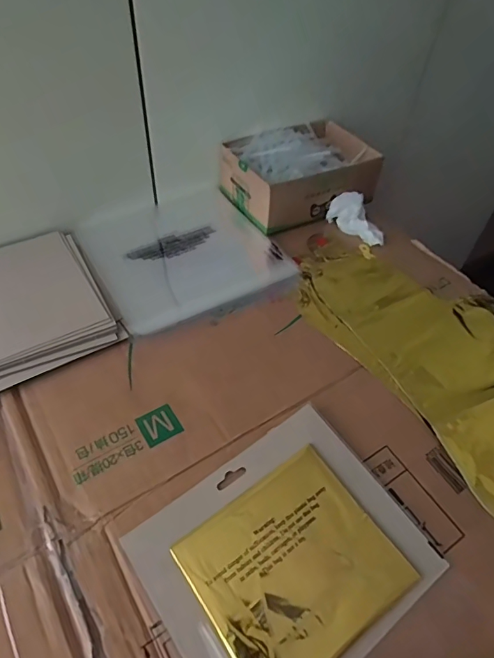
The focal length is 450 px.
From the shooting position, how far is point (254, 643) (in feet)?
1.002

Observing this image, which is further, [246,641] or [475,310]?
[475,310]

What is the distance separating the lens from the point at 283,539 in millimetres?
342

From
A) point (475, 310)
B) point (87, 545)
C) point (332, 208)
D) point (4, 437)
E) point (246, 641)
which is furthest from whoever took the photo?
point (332, 208)

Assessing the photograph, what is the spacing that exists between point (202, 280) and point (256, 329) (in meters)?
0.264

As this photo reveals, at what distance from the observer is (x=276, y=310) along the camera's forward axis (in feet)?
1.664

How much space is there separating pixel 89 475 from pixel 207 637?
152 millimetres

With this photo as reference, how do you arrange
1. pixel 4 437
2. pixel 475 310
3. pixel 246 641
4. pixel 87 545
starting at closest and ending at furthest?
1. pixel 246 641
2. pixel 87 545
3. pixel 4 437
4. pixel 475 310

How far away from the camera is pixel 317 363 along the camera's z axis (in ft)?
1.511

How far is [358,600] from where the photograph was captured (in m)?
0.322

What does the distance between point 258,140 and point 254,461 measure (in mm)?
427

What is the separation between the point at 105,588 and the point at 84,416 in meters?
0.145

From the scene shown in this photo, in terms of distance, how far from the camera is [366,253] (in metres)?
0.577

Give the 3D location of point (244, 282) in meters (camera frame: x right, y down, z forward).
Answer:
(-0.005, -0.075, 0.718)

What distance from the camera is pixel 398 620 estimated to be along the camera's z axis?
1.055 ft

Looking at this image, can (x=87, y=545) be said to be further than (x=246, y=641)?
Yes

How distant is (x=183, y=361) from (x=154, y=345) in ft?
0.118

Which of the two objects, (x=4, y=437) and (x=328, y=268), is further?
(x=328, y=268)

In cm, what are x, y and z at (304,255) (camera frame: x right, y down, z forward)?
(7.2, -9.3, 57.0)

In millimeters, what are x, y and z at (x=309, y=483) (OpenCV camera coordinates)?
(51, 127, 369)

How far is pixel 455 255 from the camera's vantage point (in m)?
1.221

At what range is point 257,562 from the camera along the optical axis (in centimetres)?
33.2

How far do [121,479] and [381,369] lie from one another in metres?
0.266
